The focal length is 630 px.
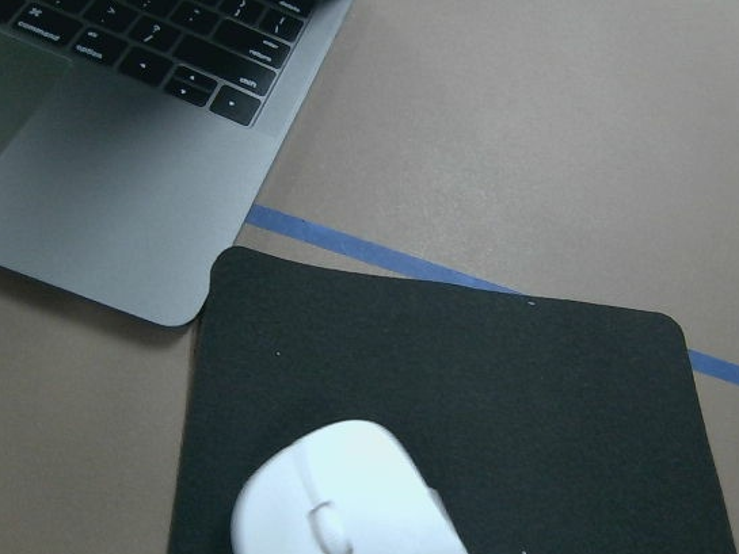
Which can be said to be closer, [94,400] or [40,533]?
[40,533]

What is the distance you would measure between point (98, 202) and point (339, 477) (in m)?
0.129

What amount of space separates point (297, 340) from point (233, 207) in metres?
0.057

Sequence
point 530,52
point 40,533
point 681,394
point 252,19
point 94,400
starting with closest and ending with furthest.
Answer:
1. point 40,533
2. point 94,400
3. point 681,394
4. point 252,19
5. point 530,52

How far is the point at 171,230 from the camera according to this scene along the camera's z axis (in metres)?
0.229

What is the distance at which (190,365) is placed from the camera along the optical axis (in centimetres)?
21.5

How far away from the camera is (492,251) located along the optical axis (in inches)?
10.76

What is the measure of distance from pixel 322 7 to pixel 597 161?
156 mm

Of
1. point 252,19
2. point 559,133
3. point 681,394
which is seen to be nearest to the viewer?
point 681,394

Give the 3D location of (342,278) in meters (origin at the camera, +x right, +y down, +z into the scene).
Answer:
(-0.011, 0.001, 0.245)

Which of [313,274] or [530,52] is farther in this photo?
[530,52]

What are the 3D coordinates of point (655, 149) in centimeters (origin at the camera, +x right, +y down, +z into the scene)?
(15.4, -6.9, 33.6)

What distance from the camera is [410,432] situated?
0.223 meters

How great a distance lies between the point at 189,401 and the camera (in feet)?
0.684

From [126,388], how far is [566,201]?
0.687 feet

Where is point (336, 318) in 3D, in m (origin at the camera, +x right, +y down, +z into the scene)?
(-0.012, 0.016, 0.236)

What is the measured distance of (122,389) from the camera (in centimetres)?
20.4

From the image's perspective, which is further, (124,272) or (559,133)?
(559,133)

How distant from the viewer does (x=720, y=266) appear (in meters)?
0.307

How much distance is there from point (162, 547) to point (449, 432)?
0.102m

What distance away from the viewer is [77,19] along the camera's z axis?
26.2 cm

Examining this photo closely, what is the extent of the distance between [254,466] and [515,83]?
0.773 feet

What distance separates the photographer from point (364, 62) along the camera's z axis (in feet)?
1.003
